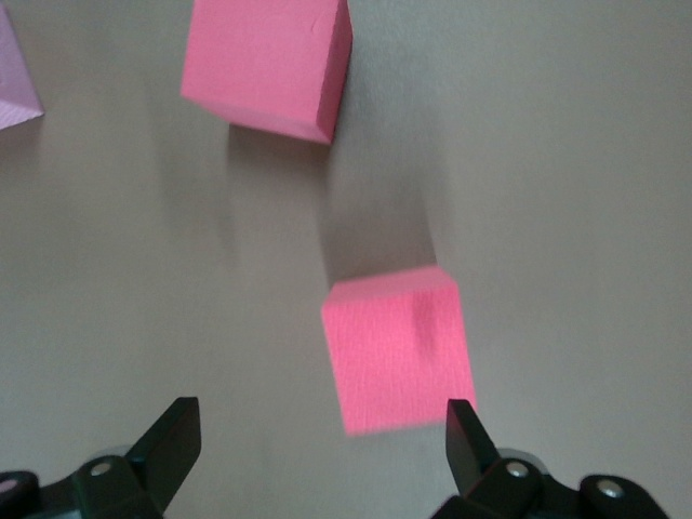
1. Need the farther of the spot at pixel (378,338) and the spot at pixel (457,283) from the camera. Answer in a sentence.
The spot at pixel (457,283) is further away.
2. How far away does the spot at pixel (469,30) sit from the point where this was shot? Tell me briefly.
Approximately 220mm.
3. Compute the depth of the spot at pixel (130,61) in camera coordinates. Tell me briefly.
Somewhere near 233mm.
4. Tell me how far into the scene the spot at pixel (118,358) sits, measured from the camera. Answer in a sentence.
It's 258mm away.
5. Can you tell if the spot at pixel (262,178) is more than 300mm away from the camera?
No
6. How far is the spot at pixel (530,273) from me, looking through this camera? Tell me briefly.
About 234mm from the camera.
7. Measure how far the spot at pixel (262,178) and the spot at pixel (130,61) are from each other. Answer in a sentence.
They're about 99mm apart.
